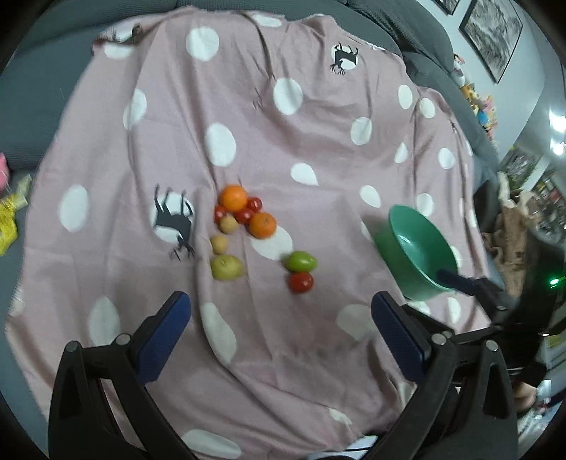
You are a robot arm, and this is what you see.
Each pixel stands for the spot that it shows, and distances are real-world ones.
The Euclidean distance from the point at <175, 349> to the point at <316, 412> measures 16.8 cm.
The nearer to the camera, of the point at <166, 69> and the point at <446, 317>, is the point at <166, 69>.
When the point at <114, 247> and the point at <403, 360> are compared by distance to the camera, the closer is the point at <403, 360>.
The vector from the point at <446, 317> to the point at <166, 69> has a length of 71.8 cm.
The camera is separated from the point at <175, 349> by 18.7 cm.
